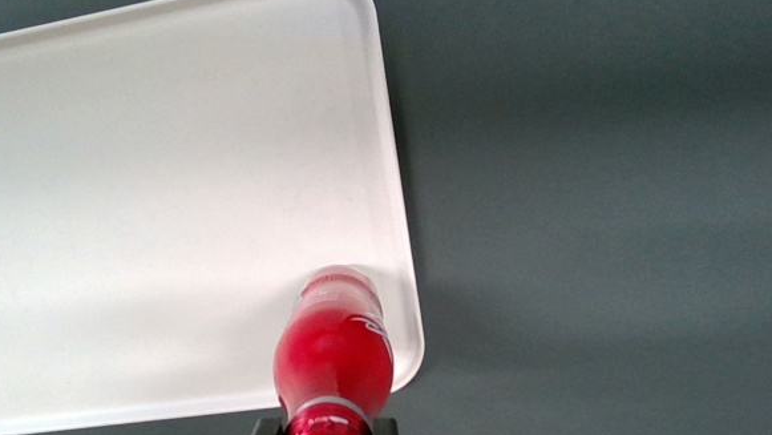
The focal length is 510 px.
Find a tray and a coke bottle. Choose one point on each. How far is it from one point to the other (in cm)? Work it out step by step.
Tray: at (122, 190), depth ≈ 32.6 cm
Coke bottle: at (335, 357), depth ≈ 17.6 cm
Gap across the image ≈ 16.3 cm
Depth gap = 32.6 - 17.6 = 15.0 cm
Straight-line distance = sqrt(gap across the image^2 + depth gap^2) = sqrt(16.3^2 + 15.0^2) = 22.2 cm
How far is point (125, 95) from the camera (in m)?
0.318
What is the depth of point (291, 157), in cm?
31.5
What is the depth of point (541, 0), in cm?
29.3
